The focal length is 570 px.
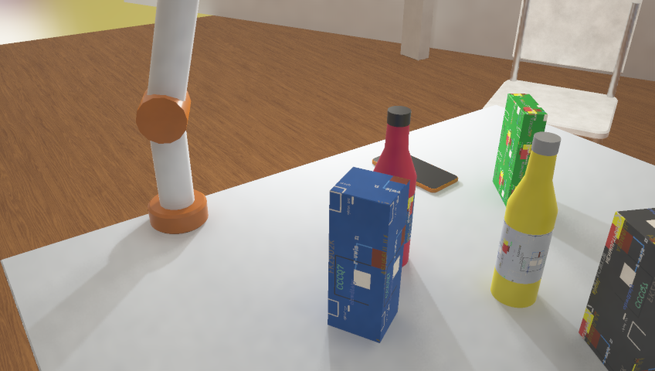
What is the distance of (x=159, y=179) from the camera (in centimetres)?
85.6

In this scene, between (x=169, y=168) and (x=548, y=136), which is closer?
(x=548, y=136)

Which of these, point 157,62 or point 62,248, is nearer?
point 157,62

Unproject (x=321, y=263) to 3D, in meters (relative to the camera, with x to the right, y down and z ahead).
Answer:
(-0.008, 0.112, 0.820)

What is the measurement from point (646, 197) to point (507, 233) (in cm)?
44.3

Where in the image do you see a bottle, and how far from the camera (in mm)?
(527, 227), 681 mm

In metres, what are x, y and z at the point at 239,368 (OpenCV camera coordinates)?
(-0.100, 0.209, 0.647)

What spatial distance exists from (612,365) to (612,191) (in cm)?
45.9

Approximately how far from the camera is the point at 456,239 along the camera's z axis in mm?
876

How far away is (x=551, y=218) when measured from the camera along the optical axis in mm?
677

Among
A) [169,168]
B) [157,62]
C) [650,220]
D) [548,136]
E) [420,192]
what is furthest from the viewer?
[420,192]

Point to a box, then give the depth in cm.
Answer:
(517, 141), 90.6 cm

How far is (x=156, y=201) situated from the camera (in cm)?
89.8

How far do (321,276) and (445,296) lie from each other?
0.171 metres

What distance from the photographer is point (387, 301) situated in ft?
2.193

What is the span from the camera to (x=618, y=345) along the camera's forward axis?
2.057 feet

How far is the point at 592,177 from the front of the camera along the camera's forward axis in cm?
105.6

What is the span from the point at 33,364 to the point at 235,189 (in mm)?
1035

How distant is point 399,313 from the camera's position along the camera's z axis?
2.392ft
